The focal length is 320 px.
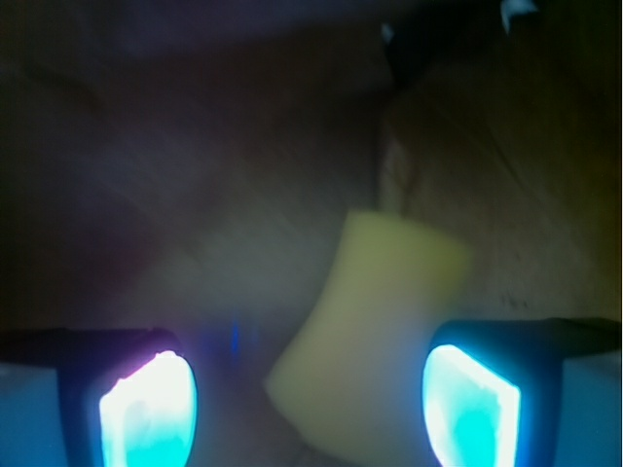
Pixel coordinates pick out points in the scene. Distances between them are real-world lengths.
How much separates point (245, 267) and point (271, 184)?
0.087 ft

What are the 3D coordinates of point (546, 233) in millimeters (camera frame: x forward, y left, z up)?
(101, -82, 1)

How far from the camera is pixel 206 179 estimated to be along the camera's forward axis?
0.10 metres

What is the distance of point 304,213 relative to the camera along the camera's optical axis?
3.93 inches

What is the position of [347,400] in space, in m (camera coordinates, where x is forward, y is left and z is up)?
(0.090, -0.015, -0.046)

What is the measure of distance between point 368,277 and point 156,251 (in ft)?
0.21

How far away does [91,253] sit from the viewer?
9.4cm

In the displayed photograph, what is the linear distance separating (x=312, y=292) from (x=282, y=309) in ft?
0.03

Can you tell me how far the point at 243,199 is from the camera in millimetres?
98

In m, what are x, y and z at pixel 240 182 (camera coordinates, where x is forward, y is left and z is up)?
(0.098, 0.017, 0.017)

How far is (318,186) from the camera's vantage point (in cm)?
10.0

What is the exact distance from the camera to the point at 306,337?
9.5 cm

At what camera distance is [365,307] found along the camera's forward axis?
0.314 ft

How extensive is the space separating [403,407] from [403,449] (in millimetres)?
12

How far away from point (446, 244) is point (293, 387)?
0.06m

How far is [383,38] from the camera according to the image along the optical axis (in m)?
0.10

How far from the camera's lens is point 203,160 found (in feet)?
0.32

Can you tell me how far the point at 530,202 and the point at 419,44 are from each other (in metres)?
0.06
